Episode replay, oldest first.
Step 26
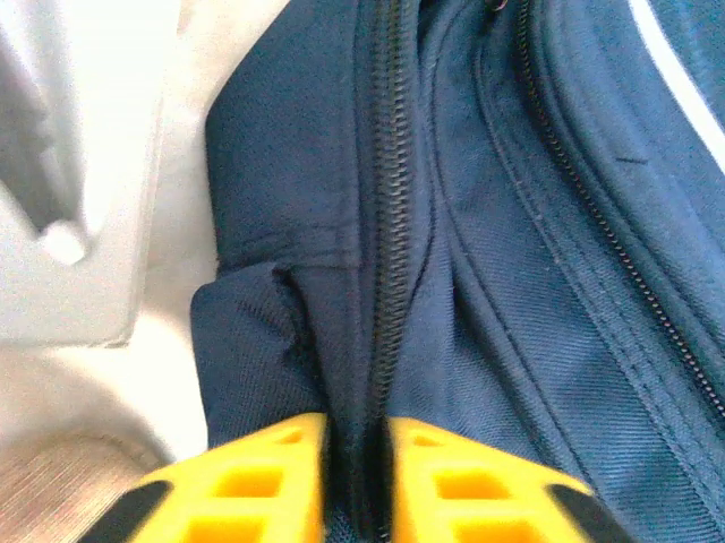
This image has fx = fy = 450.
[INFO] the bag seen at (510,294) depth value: 5.4 inches
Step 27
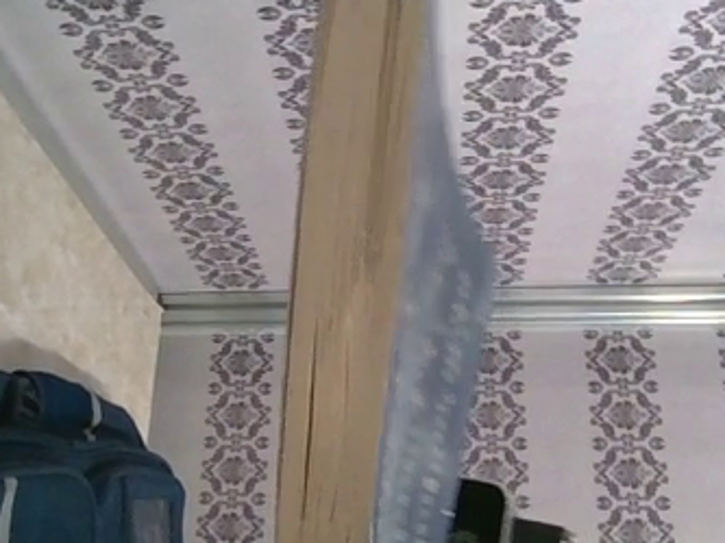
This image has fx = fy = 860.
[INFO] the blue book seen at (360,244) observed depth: 3.1 inches
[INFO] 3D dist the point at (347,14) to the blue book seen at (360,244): 0.8 inches
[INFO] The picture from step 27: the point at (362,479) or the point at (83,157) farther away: The point at (83,157)
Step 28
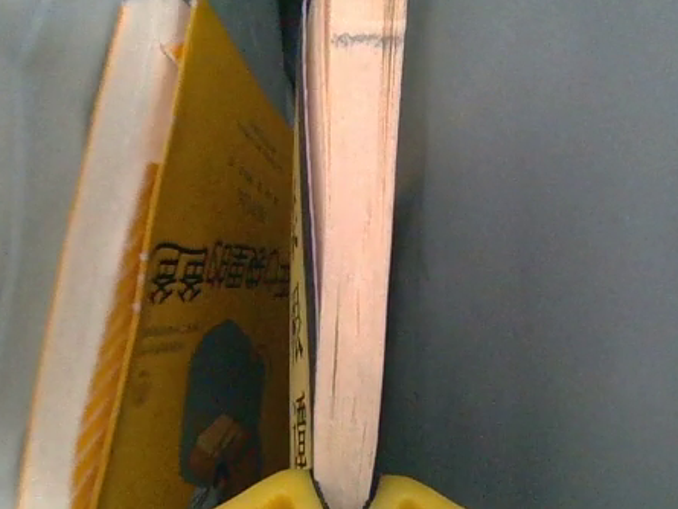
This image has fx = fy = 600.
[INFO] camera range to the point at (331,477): 3.2 inches
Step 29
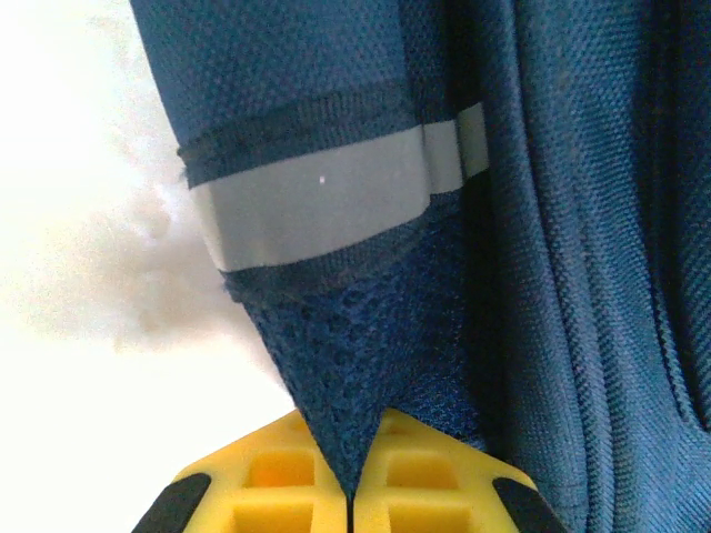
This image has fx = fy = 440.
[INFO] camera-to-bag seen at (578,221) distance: 3.4 inches
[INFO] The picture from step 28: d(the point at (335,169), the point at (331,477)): 1.7 inches
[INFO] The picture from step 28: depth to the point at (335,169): 3.2 inches
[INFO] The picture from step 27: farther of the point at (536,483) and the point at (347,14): The point at (536,483)
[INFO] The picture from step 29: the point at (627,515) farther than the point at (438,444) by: 1.2 inches
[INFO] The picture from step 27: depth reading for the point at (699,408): 34.4 inches
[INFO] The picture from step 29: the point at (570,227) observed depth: 3.3 inches
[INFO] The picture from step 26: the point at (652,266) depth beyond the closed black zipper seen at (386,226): 2.1 inches
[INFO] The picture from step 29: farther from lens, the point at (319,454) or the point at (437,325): The point at (437,325)
